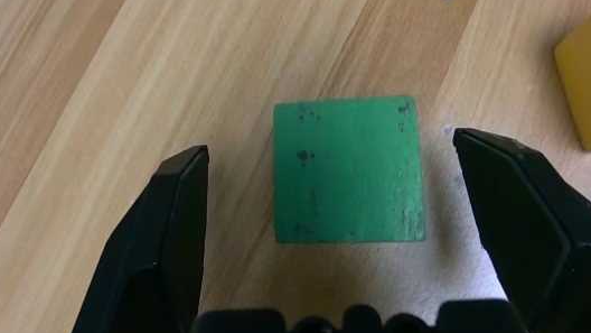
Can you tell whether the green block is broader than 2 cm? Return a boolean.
true
